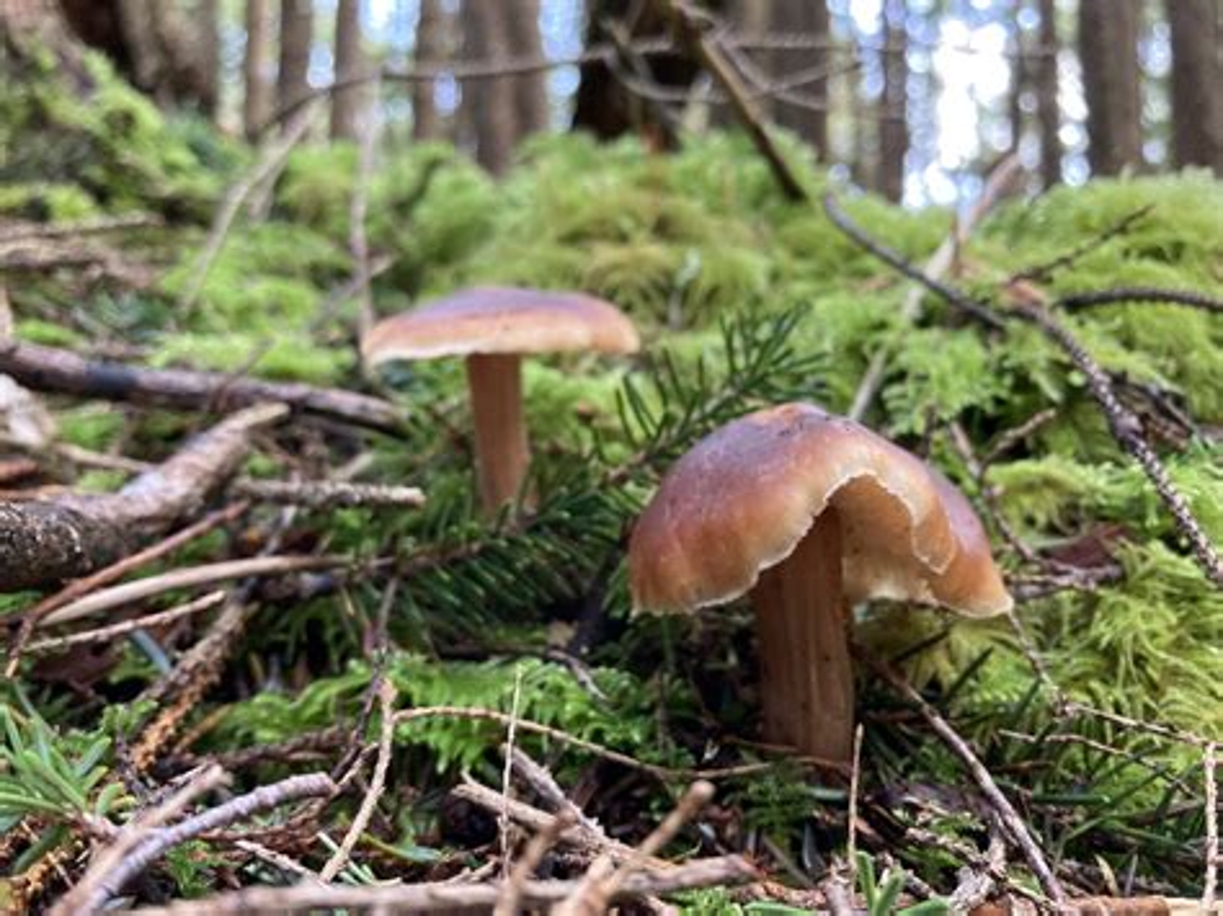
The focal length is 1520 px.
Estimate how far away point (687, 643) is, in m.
0.312
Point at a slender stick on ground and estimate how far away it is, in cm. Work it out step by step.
Pixel: (187, 581)
Endpoints: (39, 623), (344, 558)
Apparent size = sqrt((344 - 39)^2 + (623 - 558)^2) = 312 px
Actual size: about 6.1 cm
Distance = focal length * actual size / apparent size = 1520 * 6.1 / 312 = 29.7 cm
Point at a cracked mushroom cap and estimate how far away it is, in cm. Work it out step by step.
Pixel: (785, 499)
Endpoints: (646, 509), (984, 530)
Apparent size = sqrt((984 - 646)^2 + (530 - 509)^2) = 339 px
Actual size: about 6.0 cm
Distance = focal length * actual size / apparent size = 1520 * 6.0 / 339 = 26.9 cm
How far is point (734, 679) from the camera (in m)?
0.305
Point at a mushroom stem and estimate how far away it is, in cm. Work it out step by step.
Pixel: (806, 646)
Endpoints: (811, 754), (816, 519)
Apparent size = sqrt((816 - 811)^2 + (754 - 519)^2) = 235 px
Actual size: about 4.4 cm
Distance = focal length * actual size / apparent size = 1520 * 4.4 / 235 = 28.5 cm
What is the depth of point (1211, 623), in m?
0.294
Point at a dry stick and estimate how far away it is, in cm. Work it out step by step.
Pixel: (581, 744)
Endpoints: (396, 713), (839, 770)
Apparent size = sqrt((839 - 396)^2 + (770 - 713)^2) = 447 px
Actual size: about 7.7 cm
Distance = focal length * actual size / apparent size = 1520 * 7.7 / 447 = 26.2 cm
